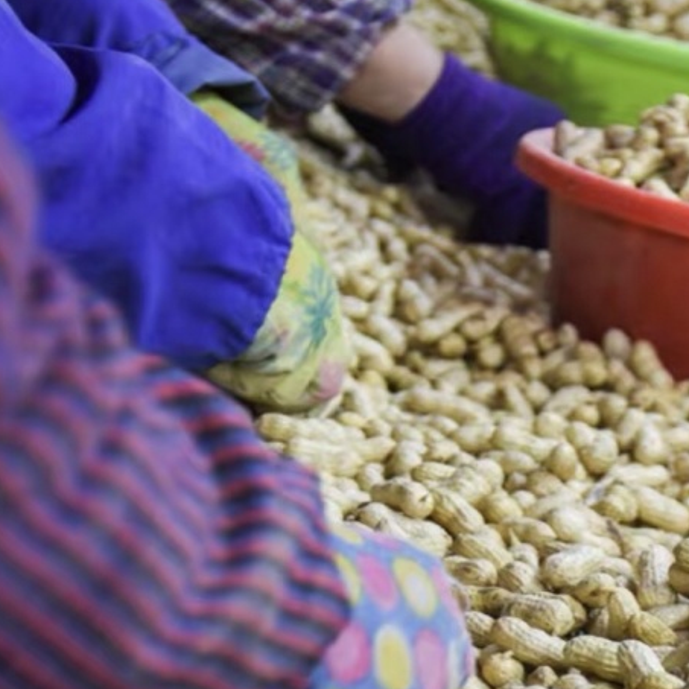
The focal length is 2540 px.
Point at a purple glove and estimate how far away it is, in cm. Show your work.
Location: (472, 151)
Edges: (422, 101), (546, 224)
Size in pixels = sqrt((546 - 422)**2 + (224 - 101)**2) = 175 px
Actual size ~ 12.1 cm
Depth = focal length * actual size / size in pixels = 2540 * 12.1 / 175 = 175.6 cm
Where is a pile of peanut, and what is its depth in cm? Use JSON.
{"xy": [625, 5], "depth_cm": 191.4}
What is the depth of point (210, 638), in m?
1.009
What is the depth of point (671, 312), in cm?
151.0
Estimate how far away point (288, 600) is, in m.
1.032
